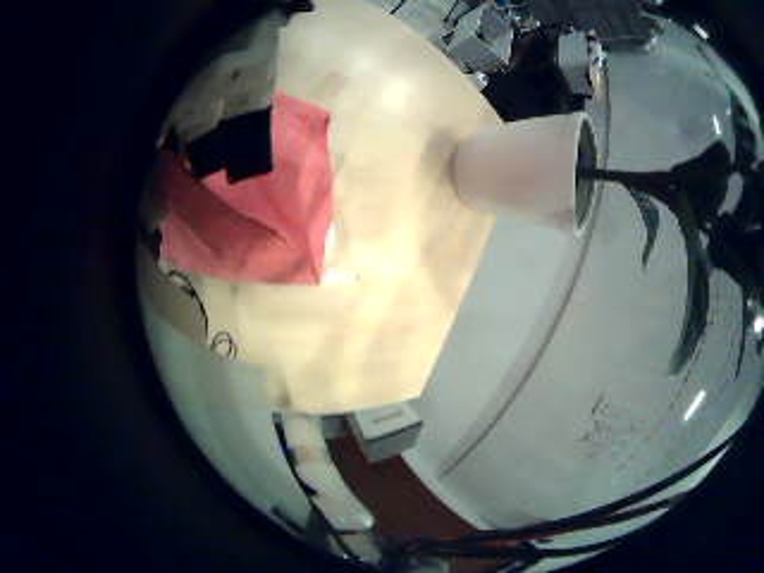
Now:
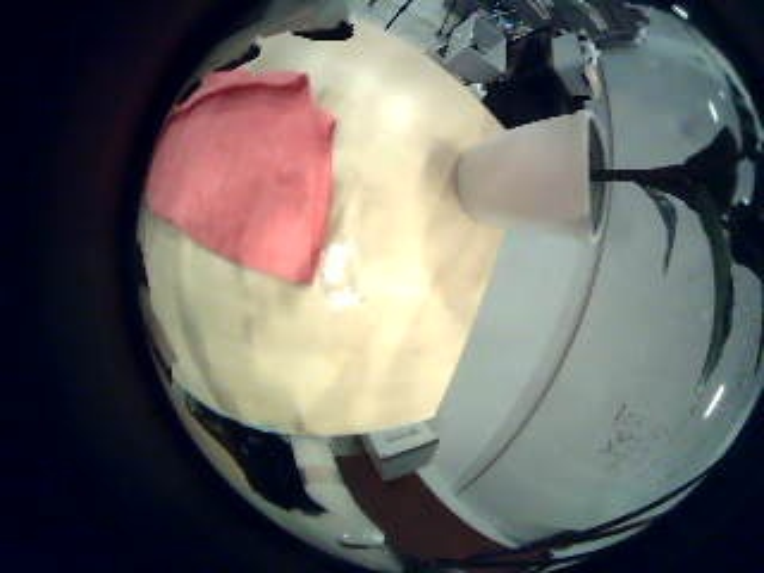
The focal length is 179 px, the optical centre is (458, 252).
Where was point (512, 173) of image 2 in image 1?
[504, 165]
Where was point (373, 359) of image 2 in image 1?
[363, 335]
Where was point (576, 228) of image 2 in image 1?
[561, 222]
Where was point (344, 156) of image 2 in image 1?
[345, 138]
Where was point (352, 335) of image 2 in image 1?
[344, 311]
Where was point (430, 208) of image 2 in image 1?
[425, 193]
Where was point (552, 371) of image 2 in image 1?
[533, 357]
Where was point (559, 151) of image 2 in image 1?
[551, 149]
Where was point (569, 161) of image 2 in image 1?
[558, 159]
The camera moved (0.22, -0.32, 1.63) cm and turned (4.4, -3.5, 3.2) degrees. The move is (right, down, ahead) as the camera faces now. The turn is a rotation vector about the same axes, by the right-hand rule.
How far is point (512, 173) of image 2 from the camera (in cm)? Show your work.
Match in image 1: (504, 165)
Lens distortion: small
With the camera's turn undone = (504, 165) rotated by (-4.4, 3.5, -3.2) degrees = (510, 177)
Disparity in y = 177 - 173 = 4 px, too small to triangulate
Estimated depth ≈ 21.2 cm
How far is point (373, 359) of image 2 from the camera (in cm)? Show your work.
Match in image 1: (363, 335)
Lens distortion: too large to triangulate
Estimated depth ≈ 26.4 cm
